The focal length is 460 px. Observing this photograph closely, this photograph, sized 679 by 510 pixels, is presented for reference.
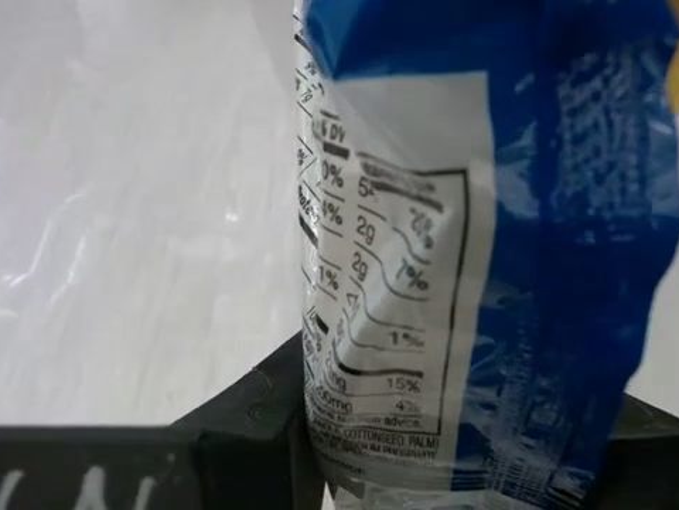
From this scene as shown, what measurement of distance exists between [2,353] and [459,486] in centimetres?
21.4

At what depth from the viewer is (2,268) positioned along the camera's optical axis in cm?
22.1

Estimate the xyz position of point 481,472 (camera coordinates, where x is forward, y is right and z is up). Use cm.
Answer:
(6.4, 2.0, -3.1)

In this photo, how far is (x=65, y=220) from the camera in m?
0.226

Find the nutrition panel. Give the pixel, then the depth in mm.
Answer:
[386, 296], 54 mm

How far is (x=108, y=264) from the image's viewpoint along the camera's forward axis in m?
0.213

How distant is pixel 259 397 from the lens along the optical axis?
0.066m

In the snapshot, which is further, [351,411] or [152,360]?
[152,360]

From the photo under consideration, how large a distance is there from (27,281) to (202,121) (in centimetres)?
11.1

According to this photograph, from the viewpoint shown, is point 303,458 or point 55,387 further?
point 55,387

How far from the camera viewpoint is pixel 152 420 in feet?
0.594

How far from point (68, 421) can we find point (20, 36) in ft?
0.782

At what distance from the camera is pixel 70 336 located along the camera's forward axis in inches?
7.92

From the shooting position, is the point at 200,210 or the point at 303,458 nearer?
the point at 303,458

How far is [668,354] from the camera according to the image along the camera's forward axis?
6.24 inches

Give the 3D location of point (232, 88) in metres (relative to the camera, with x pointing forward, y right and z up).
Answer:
(0.243, -0.056, 0.087)

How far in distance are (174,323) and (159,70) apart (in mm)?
148

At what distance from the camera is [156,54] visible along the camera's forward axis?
0.263 metres
